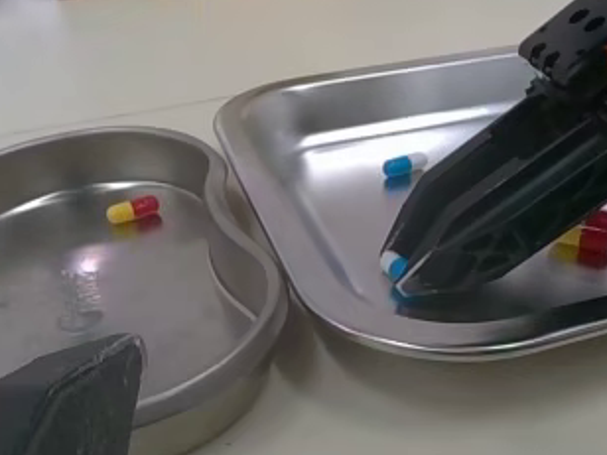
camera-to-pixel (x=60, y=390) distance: 78 millimetres
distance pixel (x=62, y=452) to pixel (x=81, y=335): 171 millimetres
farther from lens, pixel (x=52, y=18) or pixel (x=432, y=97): Pixel (x=52, y=18)
